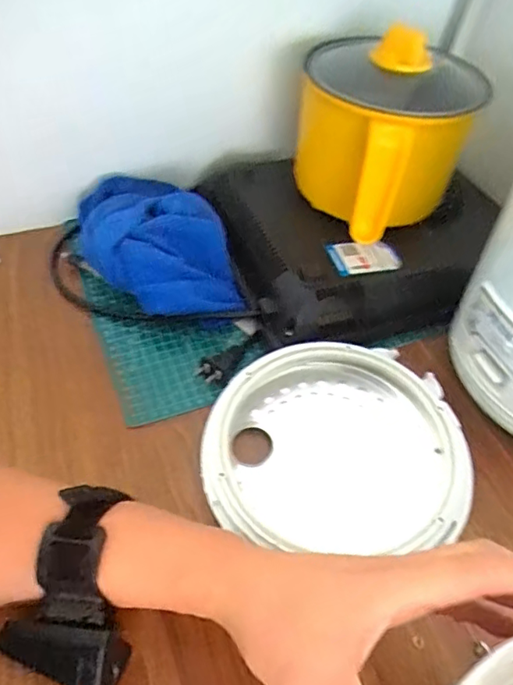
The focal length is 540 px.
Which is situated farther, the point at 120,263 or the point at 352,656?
the point at 120,263

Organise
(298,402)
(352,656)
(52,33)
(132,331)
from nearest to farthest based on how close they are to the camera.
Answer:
(352,656)
(52,33)
(298,402)
(132,331)

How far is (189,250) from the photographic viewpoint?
0.517m

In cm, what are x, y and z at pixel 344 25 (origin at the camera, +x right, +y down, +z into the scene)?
(8.7, -31.3, 53.2)

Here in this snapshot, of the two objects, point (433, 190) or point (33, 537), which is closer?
point (33, 537)

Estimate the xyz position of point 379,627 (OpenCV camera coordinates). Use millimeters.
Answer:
(55, 127, 240)

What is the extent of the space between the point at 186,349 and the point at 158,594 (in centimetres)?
24.1

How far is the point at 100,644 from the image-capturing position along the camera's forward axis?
0.939 ft

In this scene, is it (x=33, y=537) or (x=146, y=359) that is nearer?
(x=33, y=537)

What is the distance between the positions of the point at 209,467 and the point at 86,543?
0.113 m

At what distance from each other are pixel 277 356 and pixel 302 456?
8.6 centimetres

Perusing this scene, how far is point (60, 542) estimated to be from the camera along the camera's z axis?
0.302m

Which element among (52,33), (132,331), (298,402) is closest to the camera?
(52,33)

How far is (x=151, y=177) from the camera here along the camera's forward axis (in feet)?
2.060

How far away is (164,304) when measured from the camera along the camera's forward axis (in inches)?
20.05

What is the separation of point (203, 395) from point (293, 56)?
1.113 ft

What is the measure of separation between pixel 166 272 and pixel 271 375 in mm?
150

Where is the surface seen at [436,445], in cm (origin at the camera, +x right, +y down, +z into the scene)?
(13.8, 7.8, 41.0)

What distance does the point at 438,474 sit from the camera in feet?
1.297

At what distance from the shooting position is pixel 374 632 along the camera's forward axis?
0.240 meters

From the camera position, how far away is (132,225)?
52.3 cm

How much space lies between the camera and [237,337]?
50.6 cm

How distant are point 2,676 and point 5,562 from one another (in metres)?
0.071
